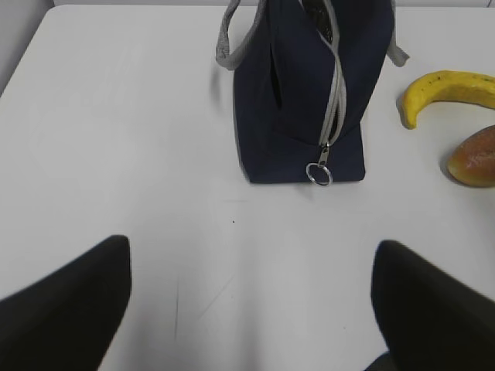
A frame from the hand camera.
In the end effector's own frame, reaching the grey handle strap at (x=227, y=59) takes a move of 28 mm left, 36 mm up and 361 mm forward.
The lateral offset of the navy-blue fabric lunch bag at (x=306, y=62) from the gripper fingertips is 46 mm right.
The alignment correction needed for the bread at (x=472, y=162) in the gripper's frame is 243 mm right and 68 mm down.
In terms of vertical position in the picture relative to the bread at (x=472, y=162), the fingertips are further down.
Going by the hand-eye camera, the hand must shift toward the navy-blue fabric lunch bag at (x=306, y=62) up.
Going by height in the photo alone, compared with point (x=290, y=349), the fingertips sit higher.
